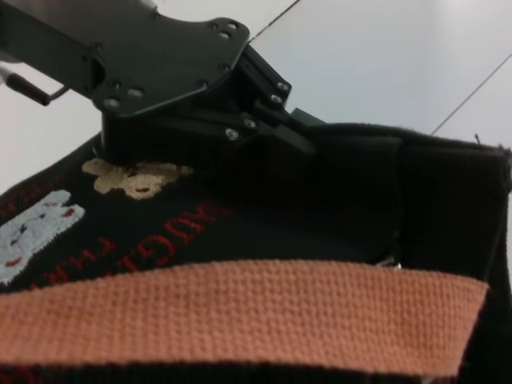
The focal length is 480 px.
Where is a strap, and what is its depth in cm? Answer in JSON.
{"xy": [241, 313], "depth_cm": 10.0}
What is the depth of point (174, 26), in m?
0.200
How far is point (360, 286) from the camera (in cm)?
11.1
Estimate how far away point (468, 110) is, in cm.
60.8
